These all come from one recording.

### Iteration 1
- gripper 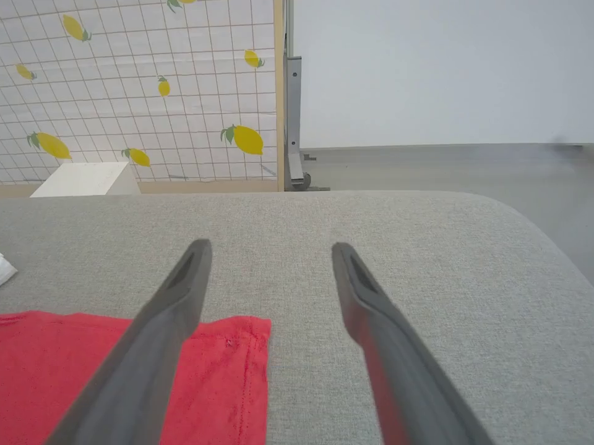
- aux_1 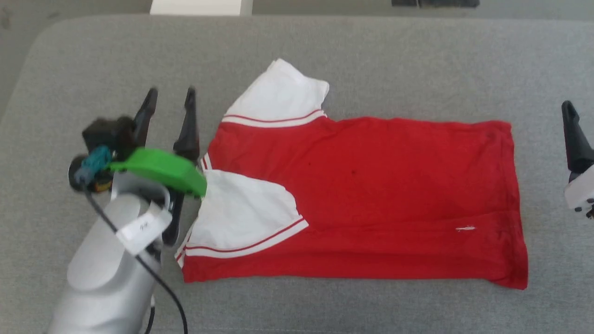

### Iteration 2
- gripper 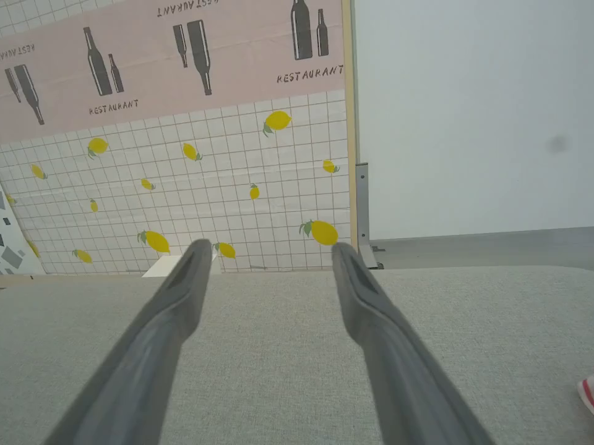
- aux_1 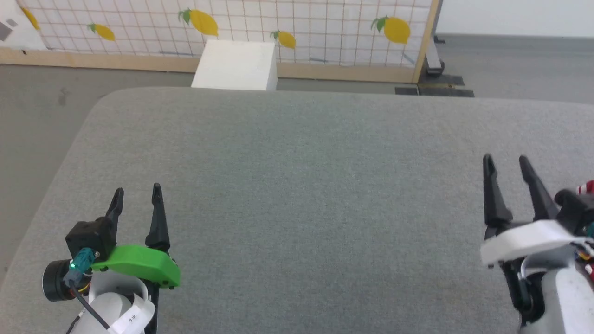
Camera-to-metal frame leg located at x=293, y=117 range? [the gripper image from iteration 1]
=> Approx. 982 millimeters
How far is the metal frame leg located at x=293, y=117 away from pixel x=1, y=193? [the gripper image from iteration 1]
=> Approx. 1037 millimeters
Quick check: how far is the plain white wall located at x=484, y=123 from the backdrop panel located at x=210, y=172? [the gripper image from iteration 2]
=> Approx. 863 millimeters
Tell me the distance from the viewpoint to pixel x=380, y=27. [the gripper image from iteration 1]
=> Approx. 867 millimeters
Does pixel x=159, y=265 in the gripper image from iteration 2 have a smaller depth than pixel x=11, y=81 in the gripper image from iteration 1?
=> No
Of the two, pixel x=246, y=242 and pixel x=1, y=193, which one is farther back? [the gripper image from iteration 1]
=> Pixel x=1, y=193
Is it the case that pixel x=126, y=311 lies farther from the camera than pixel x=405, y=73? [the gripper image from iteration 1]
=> No
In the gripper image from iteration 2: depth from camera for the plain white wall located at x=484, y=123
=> Approx. 1002 millimeters
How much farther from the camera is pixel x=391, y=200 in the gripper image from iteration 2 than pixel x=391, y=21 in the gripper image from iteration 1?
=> 260 millimeters
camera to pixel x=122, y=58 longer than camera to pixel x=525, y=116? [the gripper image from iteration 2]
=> No
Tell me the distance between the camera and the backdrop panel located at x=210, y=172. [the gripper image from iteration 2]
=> Approx. 938 millimeters
